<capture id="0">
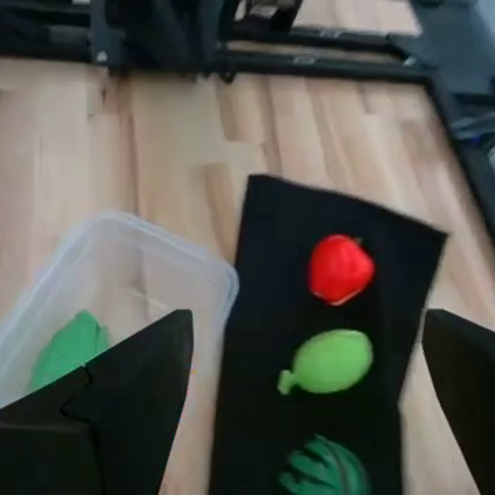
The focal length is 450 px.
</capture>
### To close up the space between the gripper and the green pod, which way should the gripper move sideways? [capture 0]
Right.

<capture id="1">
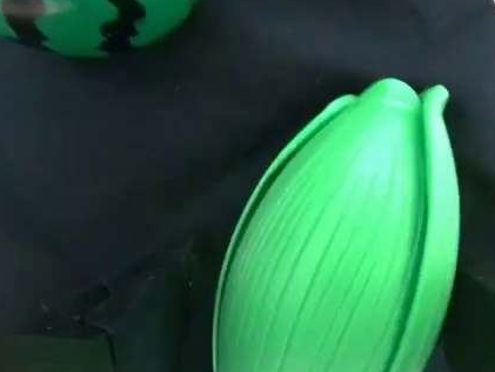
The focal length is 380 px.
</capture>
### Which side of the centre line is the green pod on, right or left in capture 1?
Right.

